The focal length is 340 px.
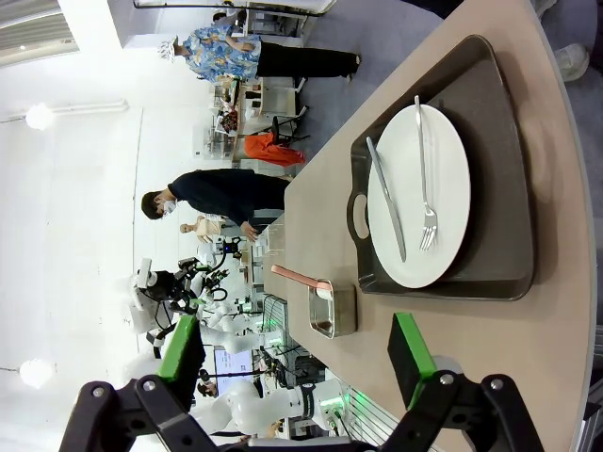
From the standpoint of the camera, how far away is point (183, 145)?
4.213 m

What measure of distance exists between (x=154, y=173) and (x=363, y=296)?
406.9 cm

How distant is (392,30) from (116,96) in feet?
11.458

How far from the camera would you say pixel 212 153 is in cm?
437.0

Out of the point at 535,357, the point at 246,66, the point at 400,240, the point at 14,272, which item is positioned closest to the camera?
the point at 535,357

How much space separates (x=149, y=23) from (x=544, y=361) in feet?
14.701

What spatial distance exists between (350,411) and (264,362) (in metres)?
1.529

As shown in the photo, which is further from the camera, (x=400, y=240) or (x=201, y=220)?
(x=201, y=220)

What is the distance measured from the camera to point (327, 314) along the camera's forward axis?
2.768 feet

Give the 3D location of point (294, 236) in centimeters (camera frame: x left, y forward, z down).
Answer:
(3.0, 121.8, 1.8)

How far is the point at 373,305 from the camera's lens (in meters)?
0.629

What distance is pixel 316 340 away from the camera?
97.5 cm

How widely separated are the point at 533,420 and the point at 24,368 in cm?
542.1

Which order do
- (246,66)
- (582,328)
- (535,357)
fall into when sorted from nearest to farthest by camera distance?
(582,328), (535,357), (246,66)

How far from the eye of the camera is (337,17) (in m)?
2.851

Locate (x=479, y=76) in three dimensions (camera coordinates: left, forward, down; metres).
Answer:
(-0.209, 0.340, -0.184)

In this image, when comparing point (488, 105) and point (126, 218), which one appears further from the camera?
point (126, 218)

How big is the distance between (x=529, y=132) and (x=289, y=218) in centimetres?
104.2

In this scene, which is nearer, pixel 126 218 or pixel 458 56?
pixel 458 56

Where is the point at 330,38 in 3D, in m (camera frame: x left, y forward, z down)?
(-0.276, 3.058, -1.951)

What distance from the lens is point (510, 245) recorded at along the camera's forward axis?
315 millimetres

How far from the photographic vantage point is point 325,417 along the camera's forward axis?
1.067m

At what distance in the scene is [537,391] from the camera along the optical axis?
26.1cm
